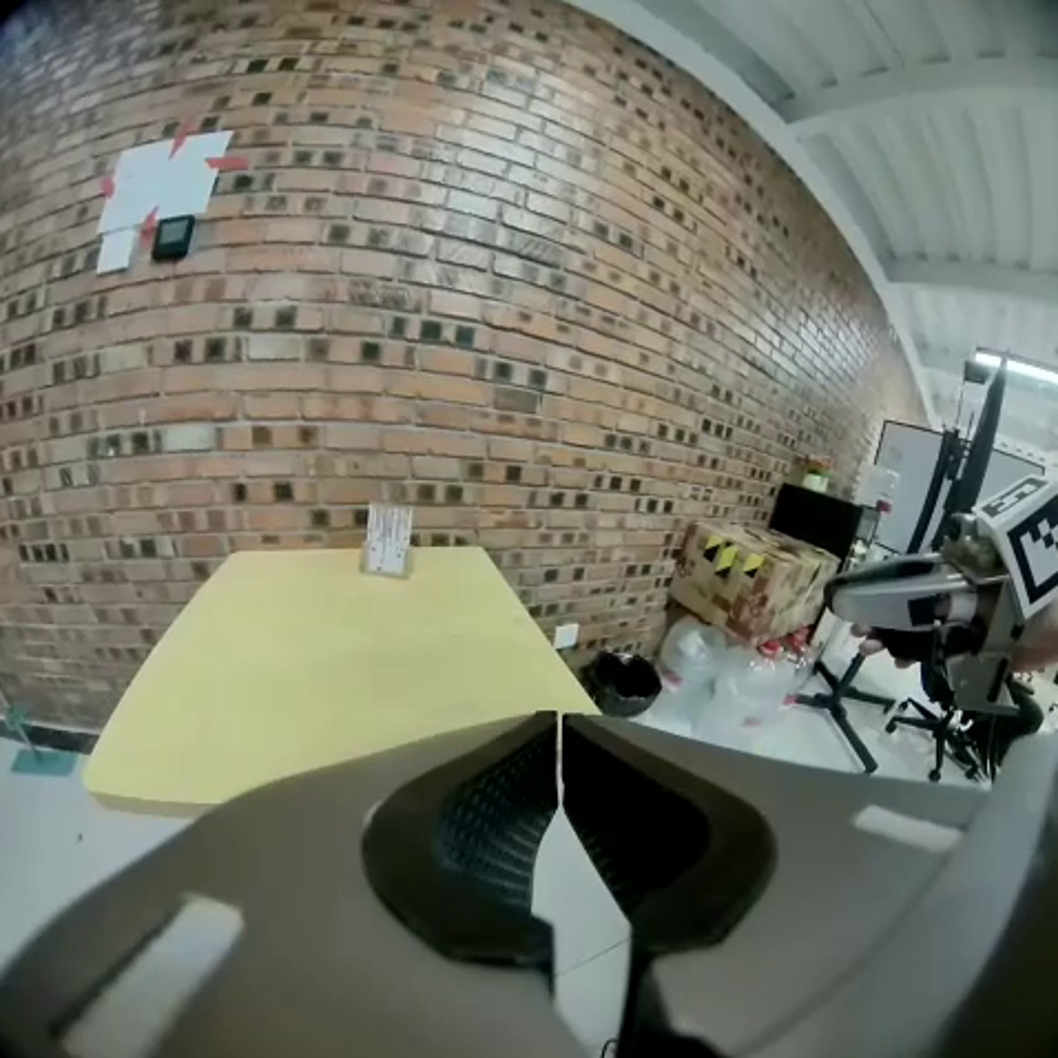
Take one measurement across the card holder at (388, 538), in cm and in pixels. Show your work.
Physical size ≈ 13.7 cm
Opposite edges: (384, 574), (391, 505)
Size in pixels = √((391 − 384)² + (574 − 505)²) = 69 px
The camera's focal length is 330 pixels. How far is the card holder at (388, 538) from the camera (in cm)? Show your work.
Distance = focal length × physical size ÷ size in pixels = 330 × 13.7 ÷ 69 = 65.5 cm
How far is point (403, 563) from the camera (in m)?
0.634
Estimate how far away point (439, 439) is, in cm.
72.1
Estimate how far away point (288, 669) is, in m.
0.362
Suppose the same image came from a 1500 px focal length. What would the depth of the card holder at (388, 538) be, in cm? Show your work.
Distance = focal length × physical size ÷ size in pixels = 1500 × 13.7 ÷ 69 = 297.8 cm
